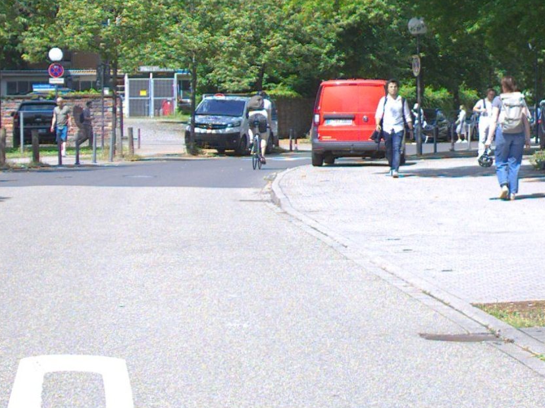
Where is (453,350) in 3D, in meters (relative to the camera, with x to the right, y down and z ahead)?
(1.13, 0.91, 14.07)

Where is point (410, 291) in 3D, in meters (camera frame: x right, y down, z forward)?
(1.13, 0.71, 18.42)

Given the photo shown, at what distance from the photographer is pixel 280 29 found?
7796 cm

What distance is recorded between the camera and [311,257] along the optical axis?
22.1 m

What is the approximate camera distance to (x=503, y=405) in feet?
37.5

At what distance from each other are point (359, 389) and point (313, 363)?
122cm

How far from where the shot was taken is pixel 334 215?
29.5 m

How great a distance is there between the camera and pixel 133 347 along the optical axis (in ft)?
46.1

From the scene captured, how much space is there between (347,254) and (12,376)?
411 inches

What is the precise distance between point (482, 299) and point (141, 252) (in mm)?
5879

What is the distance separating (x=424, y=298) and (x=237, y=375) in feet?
17.7

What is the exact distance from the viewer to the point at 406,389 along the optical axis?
12.0m

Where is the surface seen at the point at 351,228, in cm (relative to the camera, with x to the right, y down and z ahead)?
(92, 29, 2640)

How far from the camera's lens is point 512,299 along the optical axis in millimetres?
17285

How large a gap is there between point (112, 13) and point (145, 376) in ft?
164

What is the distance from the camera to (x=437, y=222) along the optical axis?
89.6 ft

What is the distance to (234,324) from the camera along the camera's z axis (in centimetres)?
1543

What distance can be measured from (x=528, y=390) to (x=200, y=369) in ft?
6.26
